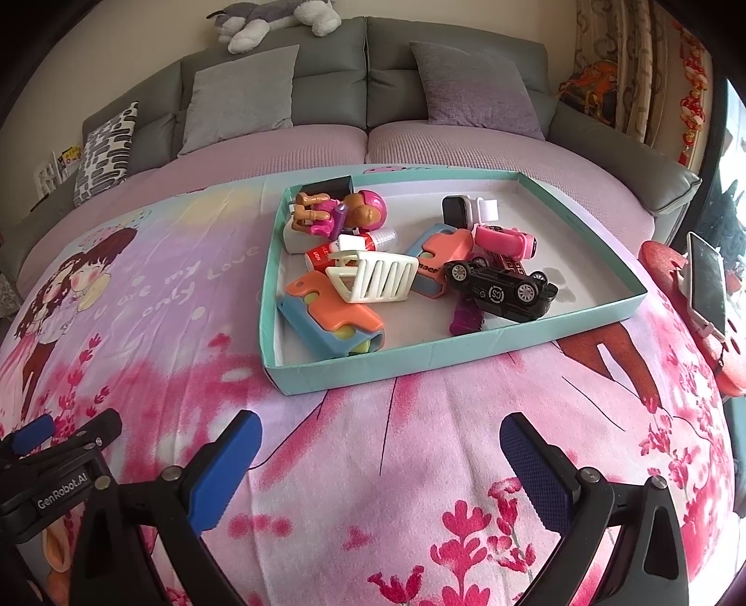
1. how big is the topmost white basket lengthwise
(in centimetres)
5.6
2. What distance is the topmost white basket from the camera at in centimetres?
16.7
